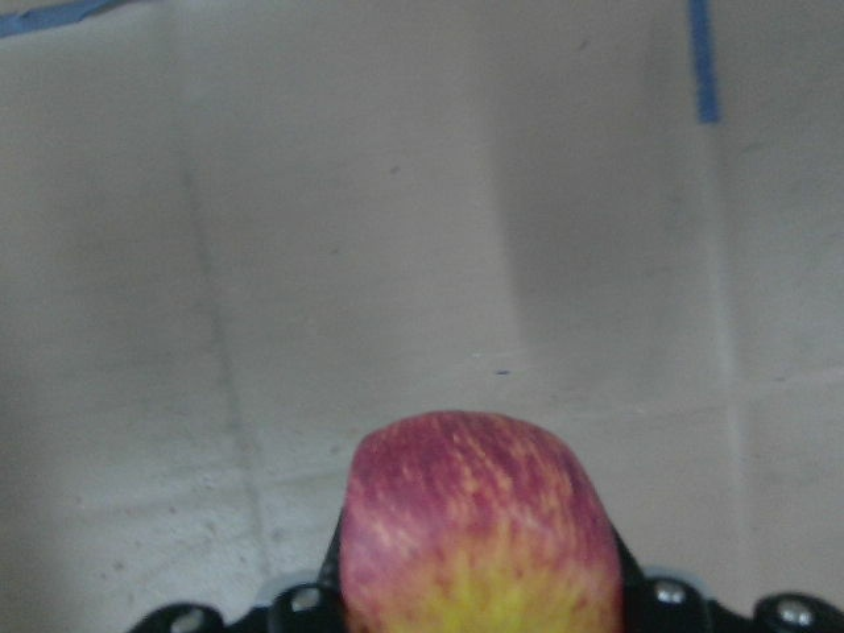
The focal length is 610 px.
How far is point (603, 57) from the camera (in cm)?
28.8
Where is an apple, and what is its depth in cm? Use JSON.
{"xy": [476, 530], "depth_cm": 11.9}
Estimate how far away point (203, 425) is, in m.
0.302
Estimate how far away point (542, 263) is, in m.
0.297
